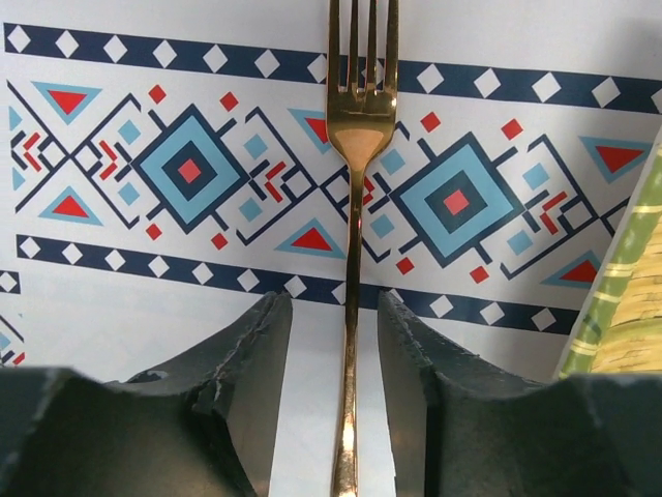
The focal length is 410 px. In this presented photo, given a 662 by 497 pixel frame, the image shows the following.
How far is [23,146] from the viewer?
0.155 meters

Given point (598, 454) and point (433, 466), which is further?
point (433, 466)

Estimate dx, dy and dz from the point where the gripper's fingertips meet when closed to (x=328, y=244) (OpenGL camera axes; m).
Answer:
(-0.001, 0.021, -0.001)

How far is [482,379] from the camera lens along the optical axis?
0.071m

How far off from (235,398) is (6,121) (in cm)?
15.5

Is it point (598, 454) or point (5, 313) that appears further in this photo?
point (5, 313)

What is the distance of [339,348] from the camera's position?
159 millimetres

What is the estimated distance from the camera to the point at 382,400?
0.532ft

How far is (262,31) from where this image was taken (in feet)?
0.446

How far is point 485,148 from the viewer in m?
0.136

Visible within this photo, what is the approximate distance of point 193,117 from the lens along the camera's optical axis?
0.145 m

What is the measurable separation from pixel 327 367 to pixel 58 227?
12.1 cm

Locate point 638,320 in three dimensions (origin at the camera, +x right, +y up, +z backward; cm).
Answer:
(9.5, -2.1, -12.4)

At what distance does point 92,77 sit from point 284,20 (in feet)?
0.241

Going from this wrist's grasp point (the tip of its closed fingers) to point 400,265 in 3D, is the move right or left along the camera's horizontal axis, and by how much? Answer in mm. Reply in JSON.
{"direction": "right", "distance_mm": 25}

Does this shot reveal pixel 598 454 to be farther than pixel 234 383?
No

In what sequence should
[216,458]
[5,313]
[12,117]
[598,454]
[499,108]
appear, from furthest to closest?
[5,313], [12,117], [499,108], [216,458], [598,454]

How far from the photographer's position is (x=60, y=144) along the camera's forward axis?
0.502 ft

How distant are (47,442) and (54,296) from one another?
16.7cm

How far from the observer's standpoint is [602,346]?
12.0 centimetres

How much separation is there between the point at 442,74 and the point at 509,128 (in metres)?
0.029

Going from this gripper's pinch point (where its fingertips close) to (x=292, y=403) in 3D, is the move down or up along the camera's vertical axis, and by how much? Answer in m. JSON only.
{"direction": "down", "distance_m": 0.044}

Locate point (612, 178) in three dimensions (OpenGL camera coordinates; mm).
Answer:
(94, 25, -133)

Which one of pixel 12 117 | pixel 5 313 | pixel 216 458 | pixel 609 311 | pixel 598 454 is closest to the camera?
pixel 598 454

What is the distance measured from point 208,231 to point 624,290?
0.137m

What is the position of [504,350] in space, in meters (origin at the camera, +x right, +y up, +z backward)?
(0.065, -0.037, -0.151)

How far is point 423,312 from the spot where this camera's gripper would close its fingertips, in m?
0.035
